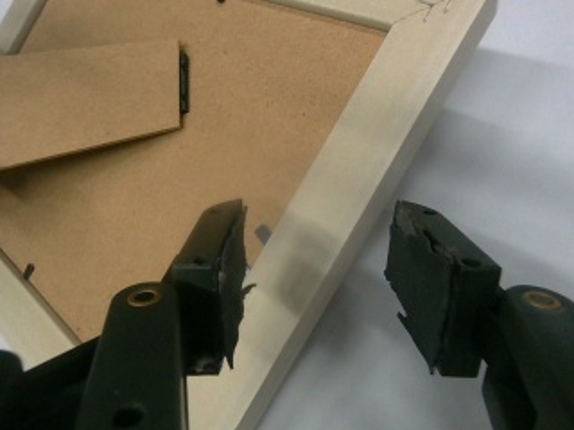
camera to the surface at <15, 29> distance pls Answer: 25 centimetres
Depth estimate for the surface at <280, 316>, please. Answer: 12 centimetres
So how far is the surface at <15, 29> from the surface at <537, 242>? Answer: 31 centimetres
